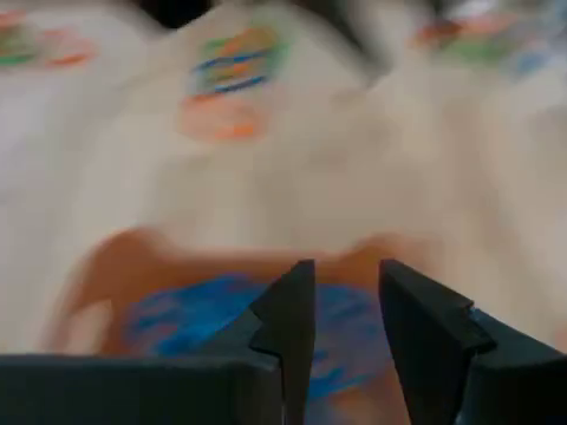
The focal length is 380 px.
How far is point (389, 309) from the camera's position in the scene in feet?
0.31

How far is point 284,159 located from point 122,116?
5.81 inches

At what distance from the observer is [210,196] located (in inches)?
10.82

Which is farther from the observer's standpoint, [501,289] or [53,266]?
[53,266]

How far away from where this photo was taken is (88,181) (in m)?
0.29

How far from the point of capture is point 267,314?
0.07 metres

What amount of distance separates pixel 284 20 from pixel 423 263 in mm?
325

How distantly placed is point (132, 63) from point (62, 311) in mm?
255

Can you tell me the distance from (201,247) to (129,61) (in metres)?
0.24

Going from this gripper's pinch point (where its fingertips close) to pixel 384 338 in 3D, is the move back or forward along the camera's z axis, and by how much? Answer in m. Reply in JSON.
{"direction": "forward", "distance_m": 0.087}

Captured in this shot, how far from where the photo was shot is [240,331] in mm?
65

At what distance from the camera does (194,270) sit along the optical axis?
20.7cm

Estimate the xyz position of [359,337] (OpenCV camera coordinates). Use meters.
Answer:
(0.040, 0.065, 0.196)

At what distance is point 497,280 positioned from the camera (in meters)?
0.22

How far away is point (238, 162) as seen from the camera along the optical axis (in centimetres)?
29.5

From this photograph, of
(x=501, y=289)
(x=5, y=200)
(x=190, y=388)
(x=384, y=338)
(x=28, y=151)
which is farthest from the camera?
(x=28, y=151)

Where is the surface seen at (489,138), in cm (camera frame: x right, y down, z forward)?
(16.9, -6.0, 30.0)

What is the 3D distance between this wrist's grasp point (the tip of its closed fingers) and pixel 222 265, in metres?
0.11

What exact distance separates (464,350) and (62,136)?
34.3cm

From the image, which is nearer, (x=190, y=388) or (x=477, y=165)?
(x=190, y=388)

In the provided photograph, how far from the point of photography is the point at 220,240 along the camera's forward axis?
25.2 cm

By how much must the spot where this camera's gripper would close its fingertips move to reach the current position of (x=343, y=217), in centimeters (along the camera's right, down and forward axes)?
(2.2, -1.6, 15.0)

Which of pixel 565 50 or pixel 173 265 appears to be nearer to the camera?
pixel 173 265

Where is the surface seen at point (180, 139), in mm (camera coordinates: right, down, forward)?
(-81, -58, 312)

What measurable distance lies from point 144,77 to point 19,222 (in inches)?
6.77

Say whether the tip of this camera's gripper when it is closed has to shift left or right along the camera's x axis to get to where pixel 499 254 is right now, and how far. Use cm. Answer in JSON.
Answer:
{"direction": "right", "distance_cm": 12.0}

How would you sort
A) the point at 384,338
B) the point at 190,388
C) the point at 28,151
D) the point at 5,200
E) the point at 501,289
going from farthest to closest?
the point at 28,151 > the point at 5,200 > the point at 501,289 > the point at 384,338 > the point at 190,388
